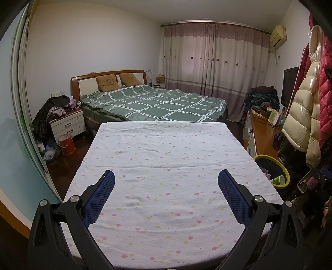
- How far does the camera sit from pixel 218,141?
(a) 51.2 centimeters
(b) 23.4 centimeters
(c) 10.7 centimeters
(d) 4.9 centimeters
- a
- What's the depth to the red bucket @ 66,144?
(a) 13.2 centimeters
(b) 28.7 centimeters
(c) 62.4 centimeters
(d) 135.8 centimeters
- d
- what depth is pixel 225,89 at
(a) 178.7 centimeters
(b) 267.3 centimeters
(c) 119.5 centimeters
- b
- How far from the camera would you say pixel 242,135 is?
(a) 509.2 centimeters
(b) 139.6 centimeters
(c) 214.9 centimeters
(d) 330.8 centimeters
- c
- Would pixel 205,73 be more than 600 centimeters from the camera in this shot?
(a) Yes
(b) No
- b
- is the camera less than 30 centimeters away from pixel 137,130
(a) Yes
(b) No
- b
